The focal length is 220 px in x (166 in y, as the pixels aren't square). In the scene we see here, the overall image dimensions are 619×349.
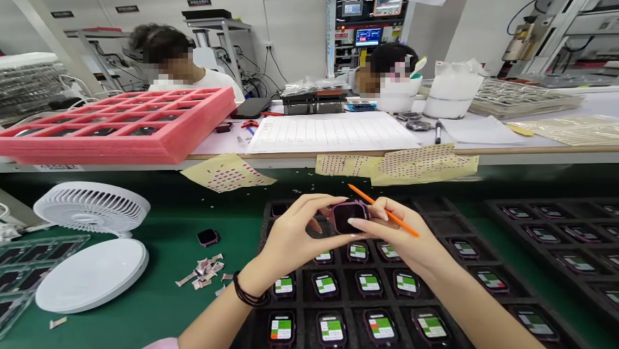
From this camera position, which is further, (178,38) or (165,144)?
(178,38)

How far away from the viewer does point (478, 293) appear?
0.248 metres

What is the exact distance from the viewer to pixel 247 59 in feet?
9.335

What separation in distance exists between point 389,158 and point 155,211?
65.3 cm

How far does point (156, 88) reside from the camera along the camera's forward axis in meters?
1.122

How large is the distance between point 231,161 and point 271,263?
253mm

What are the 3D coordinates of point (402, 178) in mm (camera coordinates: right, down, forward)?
(181, 8, 450)

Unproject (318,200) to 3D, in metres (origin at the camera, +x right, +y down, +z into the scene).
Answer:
(0.010, 0.040, 0.267)

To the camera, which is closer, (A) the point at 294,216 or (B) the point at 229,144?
(A) the point at 294,216

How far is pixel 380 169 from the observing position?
0.427m

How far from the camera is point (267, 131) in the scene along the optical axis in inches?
18.33

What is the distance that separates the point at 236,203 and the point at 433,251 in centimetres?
50.7

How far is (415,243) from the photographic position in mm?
249

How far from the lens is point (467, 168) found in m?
0.421

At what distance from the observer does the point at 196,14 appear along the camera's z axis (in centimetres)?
168.0

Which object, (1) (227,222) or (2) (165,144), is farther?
(1) (227,222)

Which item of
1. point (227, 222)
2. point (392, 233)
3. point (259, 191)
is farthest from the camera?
point (259, 191)

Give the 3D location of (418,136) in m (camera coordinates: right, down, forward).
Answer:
(0.203, -0.094, 0.426)

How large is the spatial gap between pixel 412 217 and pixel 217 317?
0.873ft

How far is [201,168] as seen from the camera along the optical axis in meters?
0.429

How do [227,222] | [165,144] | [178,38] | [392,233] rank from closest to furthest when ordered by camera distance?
[392,233] → [165,144] → [227,222] → [178,38]

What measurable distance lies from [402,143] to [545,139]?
0.250 meters

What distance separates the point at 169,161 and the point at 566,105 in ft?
2.822
